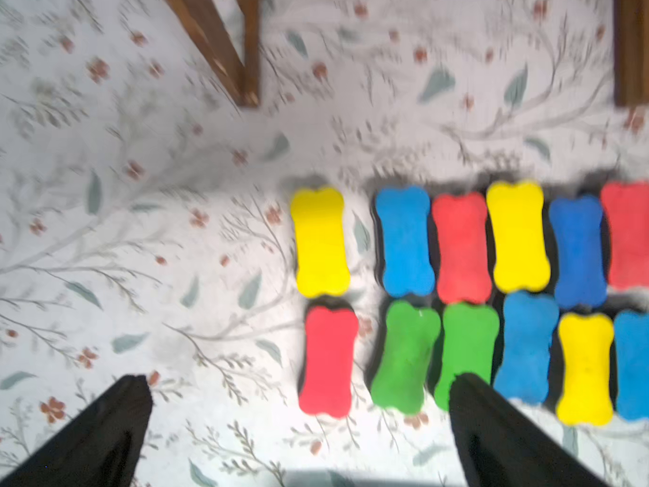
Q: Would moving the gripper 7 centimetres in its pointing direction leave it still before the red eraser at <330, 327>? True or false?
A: true
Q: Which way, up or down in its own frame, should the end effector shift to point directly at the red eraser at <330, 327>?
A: To aim directly at the red eraser at <330, 327>, the end effector must shift, in its own frame, down.
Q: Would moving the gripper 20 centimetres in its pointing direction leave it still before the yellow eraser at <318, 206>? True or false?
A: false
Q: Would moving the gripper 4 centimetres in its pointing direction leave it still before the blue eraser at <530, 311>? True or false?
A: true
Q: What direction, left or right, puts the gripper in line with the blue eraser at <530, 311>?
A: Hmm, right.
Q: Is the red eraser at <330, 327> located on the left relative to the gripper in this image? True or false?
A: false
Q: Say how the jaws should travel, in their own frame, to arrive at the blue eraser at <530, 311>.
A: Move 16.4 centimetres right, 7.1 centimetres down and 10.6 centimetres forward.
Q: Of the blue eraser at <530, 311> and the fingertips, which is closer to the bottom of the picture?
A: The fingertips are nearer the bottom of the picture than the blue eraser at <530, 311>.
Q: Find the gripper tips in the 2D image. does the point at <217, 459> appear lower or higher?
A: In the 2D image, the point at <217, 459> appears lower than the gripper tips.
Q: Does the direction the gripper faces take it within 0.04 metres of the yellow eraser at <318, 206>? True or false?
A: true
